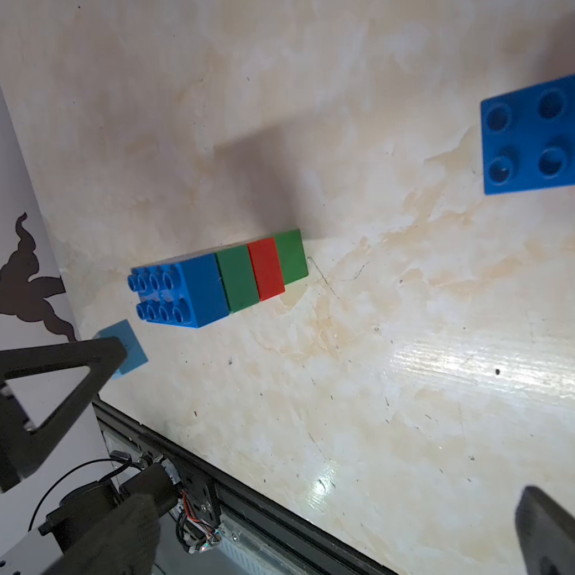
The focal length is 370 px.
Prompt: how far to strafe and how far to raise or lower to aim at the blue brick at x=538, y=122
Reply in plain English.
Response: The move is 66 mm to the right and 83 mm up.

Prompt: Along the viewing direction, how far away is the blue brick at x=538, y=122? Reply in plain English.
Response: I'd estimate 123 mm.

